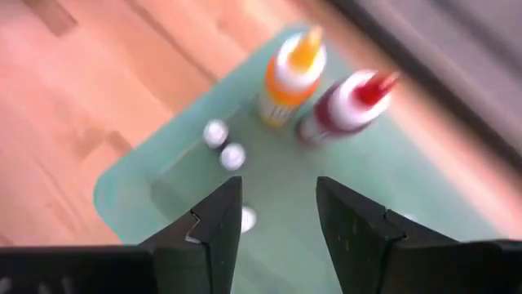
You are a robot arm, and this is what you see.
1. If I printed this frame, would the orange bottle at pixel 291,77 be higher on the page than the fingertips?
Yes.
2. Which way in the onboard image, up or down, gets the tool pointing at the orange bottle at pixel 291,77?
It has to go up to point at the orange bottle at pixel 291,77.
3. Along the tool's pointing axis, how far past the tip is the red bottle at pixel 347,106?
That'd be 53 mm.
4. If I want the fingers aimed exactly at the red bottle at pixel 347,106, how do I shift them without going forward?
38 mm to the right and 24 mm up in the gripper frame.
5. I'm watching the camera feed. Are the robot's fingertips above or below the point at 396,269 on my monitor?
In the picture, the robot's fingertips are above the point at 396,269.
